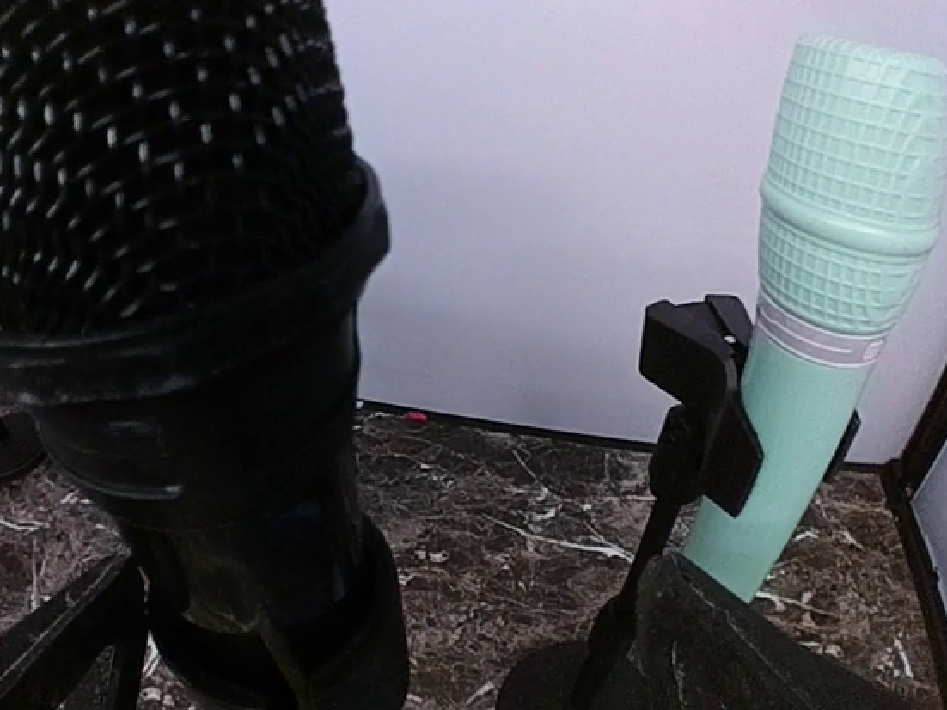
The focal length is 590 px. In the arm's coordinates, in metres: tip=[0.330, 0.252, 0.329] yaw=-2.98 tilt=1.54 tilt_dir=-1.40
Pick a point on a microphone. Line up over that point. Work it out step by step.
Microphone: at (155, 212)
Spot straight below the gripper: (391, 598)
Error right in the image: about -0.017 m
Error up in the image: about -0.012 m (as if seen from straight overhead; perspective puts the point's pixel above the landing spot)
Image right, in the arm's axes = (cos(yaw), sin(yaw)) = (cos(-2.98), sin(-2.98)) = (-0.987, -0.161)
Image up, in the arm's axes = (-sin(yaw), cos(yaw)) = (0.161, -0.987)
Move = error right * image right + error up * image up = -0.017 * (-0.987, -0.161) + (-0.012) * (0.161, -0.987) = (0.015, 0.015) m
New position = tip + move = (0.330, 0.252) + (0.015, 0.015) = (0.345, 0.267) m
Distance to move = sqrt(0.015^2 + 0.015^2) = 0.021 m
Lined up to begin with (within 0.02 m)? 0.021 >= 0.02, so no
